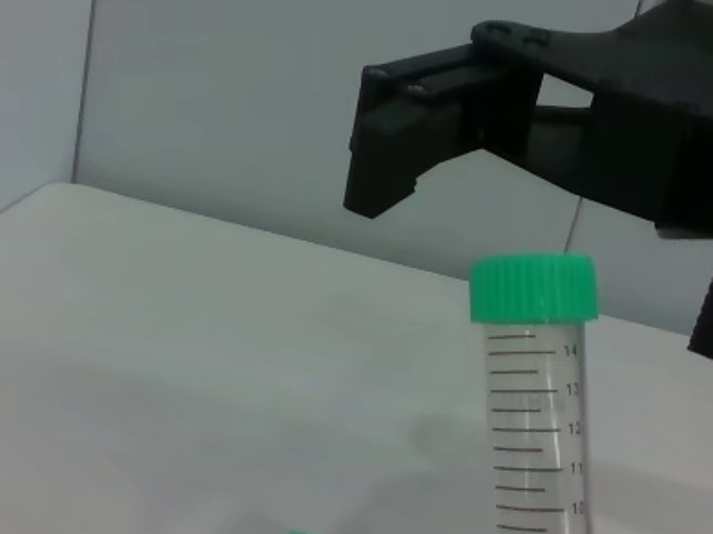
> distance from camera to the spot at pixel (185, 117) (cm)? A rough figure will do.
86
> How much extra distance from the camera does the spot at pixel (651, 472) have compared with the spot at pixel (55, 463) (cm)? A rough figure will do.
12
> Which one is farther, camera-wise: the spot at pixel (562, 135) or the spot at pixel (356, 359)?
spot at pixel (356, 359)
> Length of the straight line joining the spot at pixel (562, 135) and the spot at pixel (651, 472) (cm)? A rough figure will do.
39
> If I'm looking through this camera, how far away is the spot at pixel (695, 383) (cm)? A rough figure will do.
78
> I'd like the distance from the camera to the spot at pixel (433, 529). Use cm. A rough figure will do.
54
